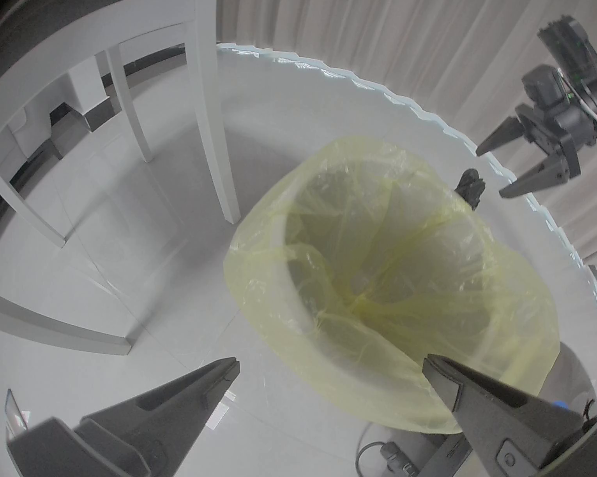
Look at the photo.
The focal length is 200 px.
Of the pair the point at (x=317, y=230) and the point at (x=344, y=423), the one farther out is the point at (x=344, y=423).
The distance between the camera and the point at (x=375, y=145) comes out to 20 centimeters.
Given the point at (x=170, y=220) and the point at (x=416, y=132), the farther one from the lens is the point at (x=416, y=132).
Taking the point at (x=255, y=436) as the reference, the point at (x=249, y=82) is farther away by 63 centimeters.
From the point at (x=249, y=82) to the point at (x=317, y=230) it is 105 centimeters.
